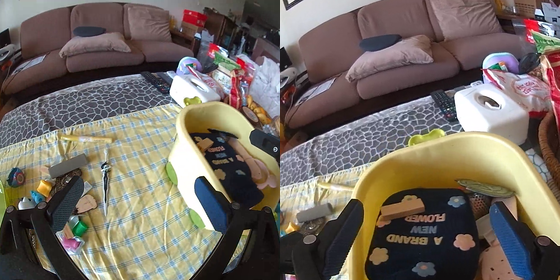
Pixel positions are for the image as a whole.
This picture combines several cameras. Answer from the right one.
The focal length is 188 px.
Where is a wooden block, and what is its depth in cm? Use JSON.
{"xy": [402, 210], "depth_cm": 21.1}
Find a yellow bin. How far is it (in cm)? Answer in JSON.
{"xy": [461, 143], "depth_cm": 24.6}
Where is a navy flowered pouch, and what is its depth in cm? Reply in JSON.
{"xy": [424, 252], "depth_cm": 16.3}
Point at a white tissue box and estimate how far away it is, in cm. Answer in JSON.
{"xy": [489, 116], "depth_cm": 35.1}
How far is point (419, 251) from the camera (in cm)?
16.6
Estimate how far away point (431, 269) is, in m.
0.144
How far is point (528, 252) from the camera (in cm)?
6.8
